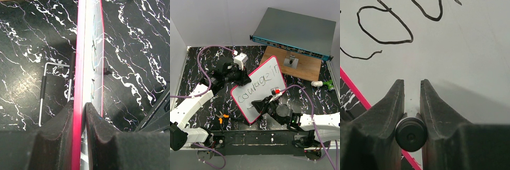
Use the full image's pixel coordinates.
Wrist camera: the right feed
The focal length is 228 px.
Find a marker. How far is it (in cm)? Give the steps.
Location: (411, 133)
Opposite edges: (411, 117), (411, 151)
Span in the image = 151 − 117 = 34 px
Actual span ≈ 1.3 cm
Distance from the camera = focal length × actual span ÷ span in the image = 228 × 1.3 ÷ 34 = 8.7 cm
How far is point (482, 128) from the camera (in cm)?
3.4
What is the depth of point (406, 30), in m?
0.163
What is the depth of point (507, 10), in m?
0.139
